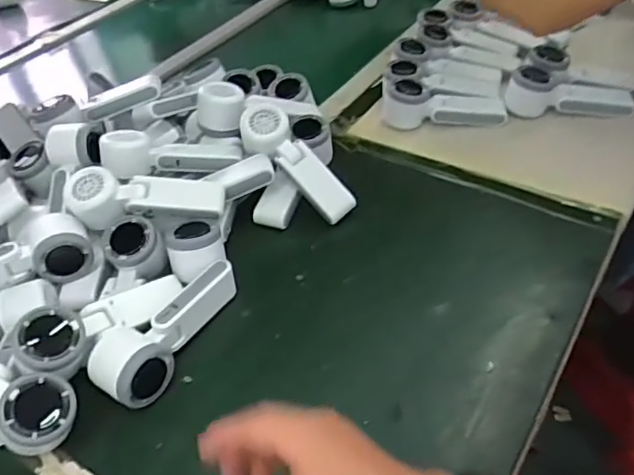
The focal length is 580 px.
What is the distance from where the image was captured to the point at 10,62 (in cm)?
113.8

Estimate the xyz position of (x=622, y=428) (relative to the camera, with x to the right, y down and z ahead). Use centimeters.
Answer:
(57.3, 35.9, 108.7)

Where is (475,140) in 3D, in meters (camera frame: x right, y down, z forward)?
(0.213, -0.131, 0.780)

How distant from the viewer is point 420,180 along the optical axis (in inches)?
29.64

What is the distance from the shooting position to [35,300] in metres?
0.57

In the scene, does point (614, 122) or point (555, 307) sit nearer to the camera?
point (555, 307)

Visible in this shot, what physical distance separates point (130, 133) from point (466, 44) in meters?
0.53

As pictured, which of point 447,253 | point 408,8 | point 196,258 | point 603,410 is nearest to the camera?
point 196,258

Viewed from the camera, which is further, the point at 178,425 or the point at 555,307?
the point at 555,307

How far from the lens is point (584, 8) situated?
25.45 inches

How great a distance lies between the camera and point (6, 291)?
564mm

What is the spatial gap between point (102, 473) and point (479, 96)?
2.151 feet

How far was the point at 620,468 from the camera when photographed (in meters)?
1.24

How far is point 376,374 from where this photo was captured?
519 mm

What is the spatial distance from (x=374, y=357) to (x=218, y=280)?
17.6cm

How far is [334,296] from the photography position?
1.952ft

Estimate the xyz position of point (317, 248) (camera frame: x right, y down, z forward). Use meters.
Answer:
(0.000, 0.013, 0.657)

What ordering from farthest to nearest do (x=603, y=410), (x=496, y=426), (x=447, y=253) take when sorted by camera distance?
(x=603, y=410) → (x=447, y=253) → (x=496, y=426)

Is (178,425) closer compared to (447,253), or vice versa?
(178,425)

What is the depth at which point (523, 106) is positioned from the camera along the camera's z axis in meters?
0.79

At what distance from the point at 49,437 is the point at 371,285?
32.6 cm

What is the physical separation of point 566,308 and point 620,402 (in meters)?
0.58

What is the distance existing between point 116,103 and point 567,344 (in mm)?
605
